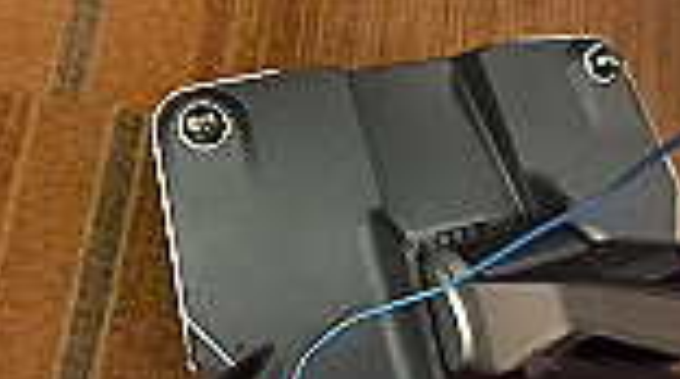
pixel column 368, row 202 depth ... 0.433m
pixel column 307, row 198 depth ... 0.425m
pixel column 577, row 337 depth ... 0.270m
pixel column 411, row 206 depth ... 0.470m
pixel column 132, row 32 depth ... 0.683m
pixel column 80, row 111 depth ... 0.649m
